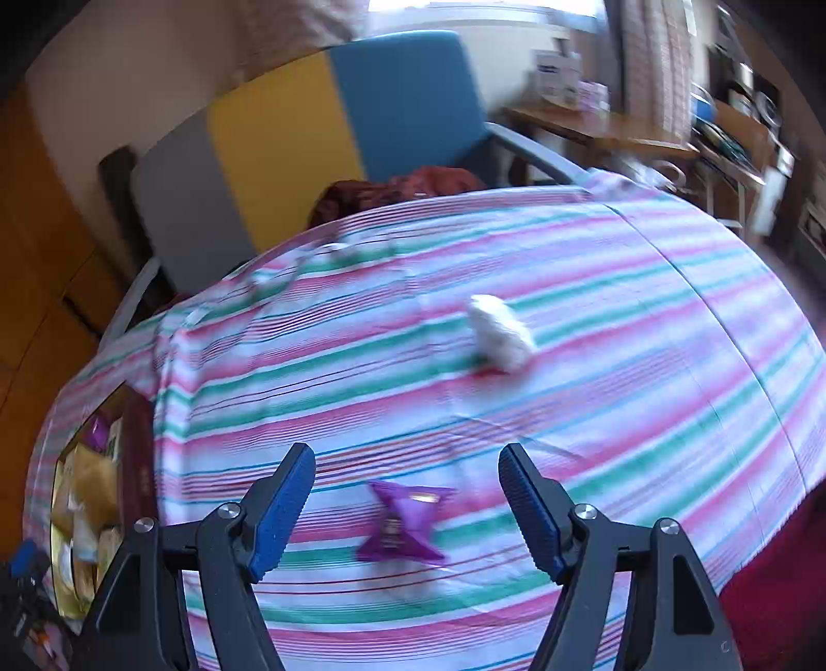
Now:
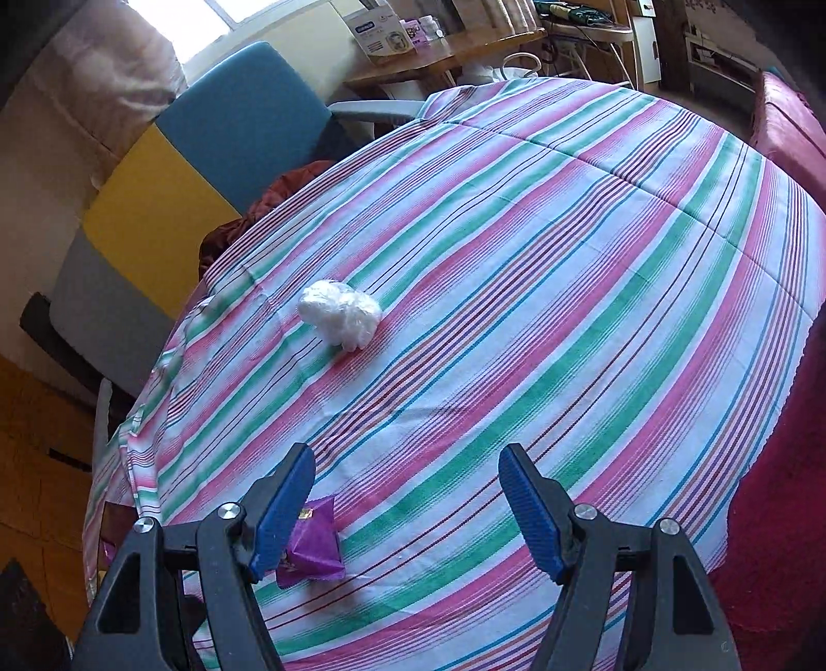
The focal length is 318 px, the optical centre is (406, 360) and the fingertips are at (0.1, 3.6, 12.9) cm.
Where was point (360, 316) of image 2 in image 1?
[520, 345]
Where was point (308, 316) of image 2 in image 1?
[474, 322]
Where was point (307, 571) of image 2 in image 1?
[407, 552]
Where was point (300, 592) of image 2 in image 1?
[362, 568]
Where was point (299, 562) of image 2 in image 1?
[408, 541]
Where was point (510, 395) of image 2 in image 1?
[615, 460]
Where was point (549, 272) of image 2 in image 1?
[661, 381]
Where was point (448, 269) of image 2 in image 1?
[593, 341]
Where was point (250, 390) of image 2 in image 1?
[366, 354]
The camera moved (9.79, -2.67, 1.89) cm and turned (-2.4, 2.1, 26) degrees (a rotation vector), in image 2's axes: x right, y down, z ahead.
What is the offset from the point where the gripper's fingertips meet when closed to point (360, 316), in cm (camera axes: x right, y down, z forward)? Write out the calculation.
In image 1: (520, 345)
Lens distortion: small
Corrected for the turn = (520, 345) rotated by (2.4, -2.1, -26) degrees = (487, 287)
Disparity in x = 487 - 360 = 127 px
Pixels from centre = 487 - 406 = 81 px
Depth = (focal length × move right - pixels from centre × move ahead) / disparity = (318 × 9.79 - 81 × 1.89) / 127 = (3113.22 - 153.09) / 127 = 2960.13 / 127 = 23.3 cm
Right of the camera = (x - centre x) × depth / focal length = (360 - 406) × 23.3 / 318 = -3.4 cm
Down from the camera = (y - centre y) × depth / focal length = (316 - 360) × 23.3 / 318 = -3.2 cm
Offset = (right, down, depth) - fingertips = (-3.4, -3.2, 23.3) - (0.1, 3.6, 12.9) = (-3.5, -6.8, 10.4) cm
If I closed now, would that point be between the fingertips? no
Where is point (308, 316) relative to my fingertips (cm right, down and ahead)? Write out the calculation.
In image 1: (474, 322)
Lens distortion: small
Corrected for the turn = (474, 322) rotated by (2.4, -2.1, -26) degrees = (436, 286)
Disparity in x = 436 - 308 = 128 px
Pixels from centre = 436 - 406 = 30 px
Depth = (focal length × move right - pixels from centre × move ahead) / disparity = (318 × 9.79 - 30 × 1.89) / 128 = (3113.22 - 56.7) / 128 = 3056.52 / 128 = 23.9 cm
Right of the camera ≈ -7.6 cm
Down from the camera ≈ -3.4 cm
Offset = (right, down, depth) - fingertips = (-7.6, -3.4, 23.9) - (0.1, 3.6, 12.9) = (-7.7, -7.0, 11.0) cm
If I closed now, would that point be between the fingertips? no
